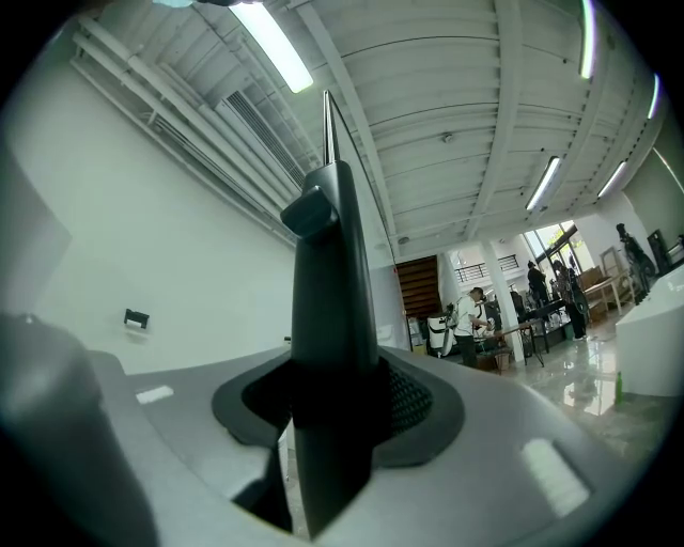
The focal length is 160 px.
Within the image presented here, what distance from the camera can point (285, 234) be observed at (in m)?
2.351

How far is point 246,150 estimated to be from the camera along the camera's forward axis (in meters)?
1.216

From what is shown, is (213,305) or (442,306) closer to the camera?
(213,305)

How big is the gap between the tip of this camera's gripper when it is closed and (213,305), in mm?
1554

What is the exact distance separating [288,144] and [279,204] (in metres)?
0.658

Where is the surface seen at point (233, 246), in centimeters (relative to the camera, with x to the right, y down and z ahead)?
(-111.8, -24.7, 154.6)

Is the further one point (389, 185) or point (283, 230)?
point (283, 230)

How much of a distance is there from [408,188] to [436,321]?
2.918 metres

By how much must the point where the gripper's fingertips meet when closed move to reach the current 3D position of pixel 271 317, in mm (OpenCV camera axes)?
(-778, 524, 1692)

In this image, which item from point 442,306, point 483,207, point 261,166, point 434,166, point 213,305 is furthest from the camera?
point 442,306

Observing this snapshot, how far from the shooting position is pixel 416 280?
401.9cm

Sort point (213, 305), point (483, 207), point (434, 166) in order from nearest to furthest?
point (213, 305) < point (434, 166) < point (483, 207)

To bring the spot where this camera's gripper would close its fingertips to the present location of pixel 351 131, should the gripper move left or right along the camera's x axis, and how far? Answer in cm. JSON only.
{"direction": "right", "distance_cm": 13.2}

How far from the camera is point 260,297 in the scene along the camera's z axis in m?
1.725

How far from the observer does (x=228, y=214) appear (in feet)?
5.070

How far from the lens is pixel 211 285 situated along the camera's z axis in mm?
1218

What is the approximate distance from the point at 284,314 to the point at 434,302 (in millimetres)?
3950

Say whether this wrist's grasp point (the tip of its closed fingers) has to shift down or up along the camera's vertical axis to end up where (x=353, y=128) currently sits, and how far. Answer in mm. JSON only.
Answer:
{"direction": "up", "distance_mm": 1391}

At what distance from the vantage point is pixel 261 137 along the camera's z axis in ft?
3.810

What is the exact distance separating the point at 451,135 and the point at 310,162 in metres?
1.568

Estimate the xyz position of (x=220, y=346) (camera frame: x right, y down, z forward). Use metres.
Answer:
(-1.014, 0.670, 1.137)

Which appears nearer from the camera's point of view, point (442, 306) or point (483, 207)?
point (483, 207)

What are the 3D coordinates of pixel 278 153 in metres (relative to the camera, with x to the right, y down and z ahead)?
(-0.584, -1.137, 1.330)

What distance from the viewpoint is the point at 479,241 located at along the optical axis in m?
2.694

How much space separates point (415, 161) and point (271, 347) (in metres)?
2.708

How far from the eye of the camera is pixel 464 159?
4.795ft

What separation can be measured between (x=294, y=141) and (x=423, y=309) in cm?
468.1
